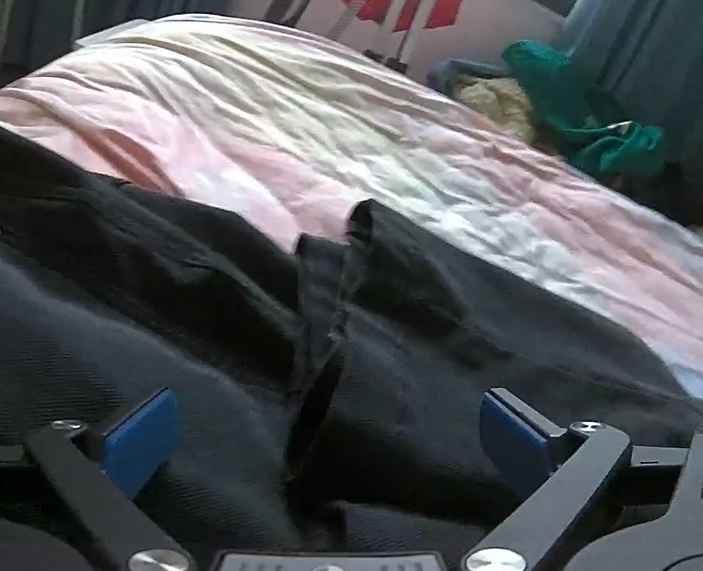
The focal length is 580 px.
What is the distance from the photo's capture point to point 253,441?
0.19 meters

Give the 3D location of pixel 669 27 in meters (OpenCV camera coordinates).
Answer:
(1.091, -0.859, 1.602)

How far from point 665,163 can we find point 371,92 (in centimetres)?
125.9

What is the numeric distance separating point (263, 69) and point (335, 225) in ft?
0.89

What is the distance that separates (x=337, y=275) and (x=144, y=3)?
6.119ft

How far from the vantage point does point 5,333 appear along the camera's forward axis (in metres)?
0.15

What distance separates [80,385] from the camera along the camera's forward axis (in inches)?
6.19

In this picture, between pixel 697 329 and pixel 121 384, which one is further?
pixel 697 329

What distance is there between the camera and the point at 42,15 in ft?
5.59

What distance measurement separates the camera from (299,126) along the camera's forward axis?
534mm

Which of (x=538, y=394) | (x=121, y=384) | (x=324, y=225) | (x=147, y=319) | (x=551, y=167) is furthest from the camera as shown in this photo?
(x=551, y=167)

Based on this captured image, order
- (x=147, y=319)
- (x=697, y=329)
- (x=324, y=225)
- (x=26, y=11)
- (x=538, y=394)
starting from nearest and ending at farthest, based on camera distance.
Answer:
(x=147, y=319), (x=538, y=394), (x=324, y=225), (x=697, y=329), (x=26, y=11)

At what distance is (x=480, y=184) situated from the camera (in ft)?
2.10

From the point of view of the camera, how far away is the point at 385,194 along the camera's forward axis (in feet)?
1.70

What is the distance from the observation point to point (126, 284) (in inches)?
9.01

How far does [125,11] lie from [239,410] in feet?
6.50

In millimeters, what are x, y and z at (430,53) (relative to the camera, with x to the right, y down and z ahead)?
(273, -783, 1836)

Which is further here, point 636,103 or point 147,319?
point 636,103

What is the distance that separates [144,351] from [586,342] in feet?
0.89

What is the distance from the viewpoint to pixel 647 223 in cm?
77.9

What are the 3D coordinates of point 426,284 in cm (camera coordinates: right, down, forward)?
(3.9, 0.0, 30.1)
